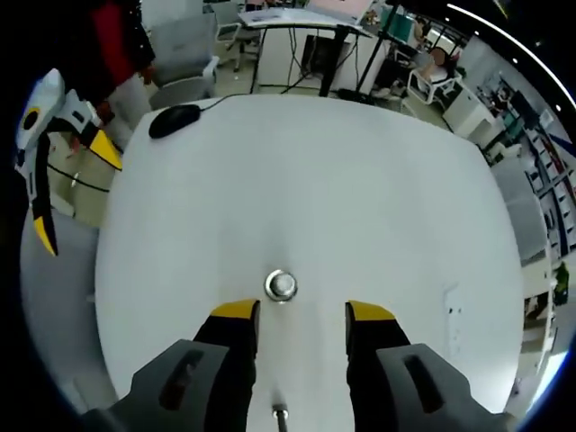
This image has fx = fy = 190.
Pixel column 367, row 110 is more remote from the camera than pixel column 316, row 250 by 14.1 centimeters.
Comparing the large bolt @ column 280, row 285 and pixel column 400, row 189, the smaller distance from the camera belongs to the large bolt @ column 280, row 285.
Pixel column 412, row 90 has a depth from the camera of 132.4 centimeters.
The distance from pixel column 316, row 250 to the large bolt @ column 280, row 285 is 6.2 centimeters.
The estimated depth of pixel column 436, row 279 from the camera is 24.0 centimeters.
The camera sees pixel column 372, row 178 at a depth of 29.2 centimeters.
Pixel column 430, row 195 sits 30.6 centimeters from the camera.
